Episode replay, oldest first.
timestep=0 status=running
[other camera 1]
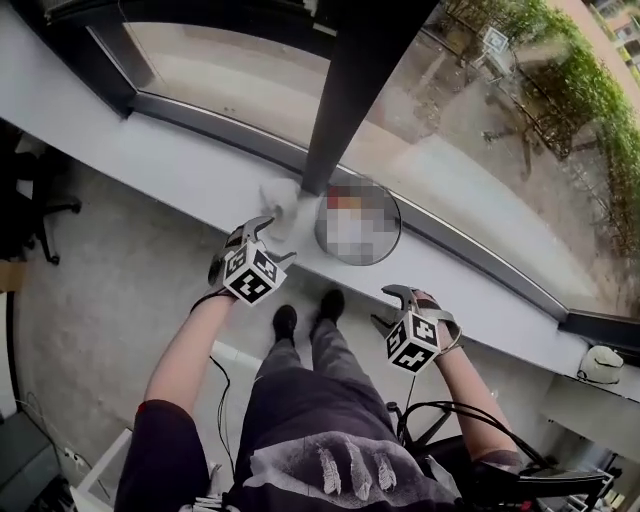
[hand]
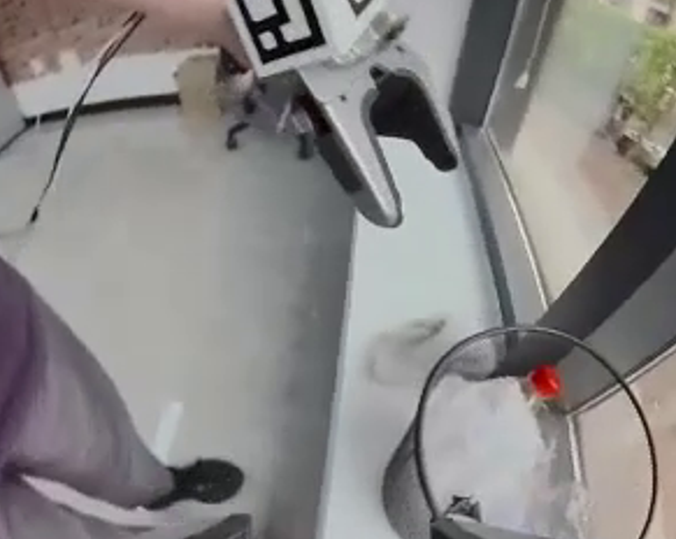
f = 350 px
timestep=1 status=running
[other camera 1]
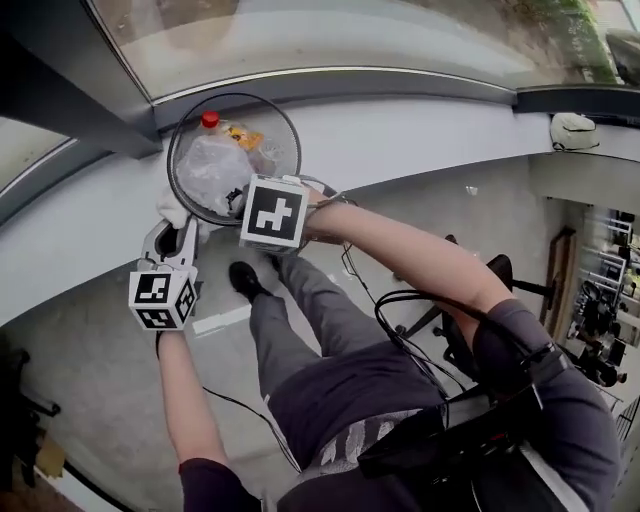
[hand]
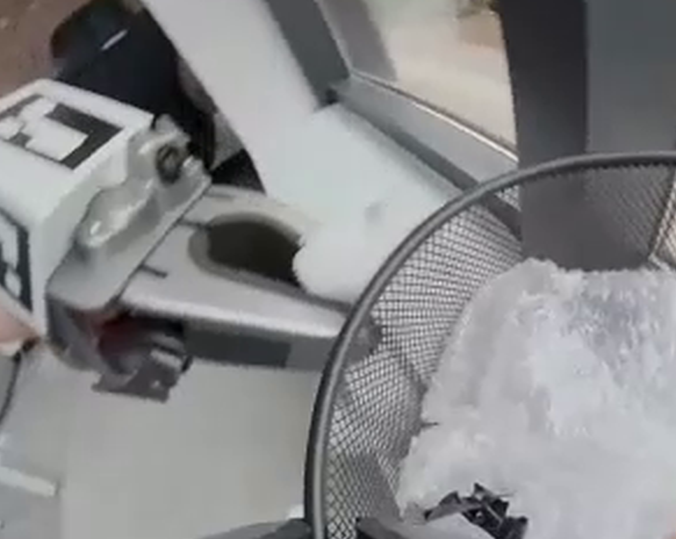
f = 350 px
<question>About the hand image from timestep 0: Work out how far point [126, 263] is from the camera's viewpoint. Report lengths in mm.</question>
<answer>1057mm</answer>
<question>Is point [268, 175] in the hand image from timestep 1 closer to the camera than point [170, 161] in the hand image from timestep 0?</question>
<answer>Yes</answer>
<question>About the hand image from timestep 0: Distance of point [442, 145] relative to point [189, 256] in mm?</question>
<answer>986mm</answer>
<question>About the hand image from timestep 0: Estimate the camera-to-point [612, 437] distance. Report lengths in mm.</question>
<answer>351mm</answer>
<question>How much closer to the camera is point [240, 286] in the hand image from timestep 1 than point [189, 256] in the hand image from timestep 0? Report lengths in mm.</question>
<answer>948mm</answer>
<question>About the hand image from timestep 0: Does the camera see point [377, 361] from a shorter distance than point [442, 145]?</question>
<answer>No</answer>
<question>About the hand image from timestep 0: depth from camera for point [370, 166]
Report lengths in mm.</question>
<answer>220mm</answer>
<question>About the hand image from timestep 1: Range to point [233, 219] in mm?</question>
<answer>169mm</answer>
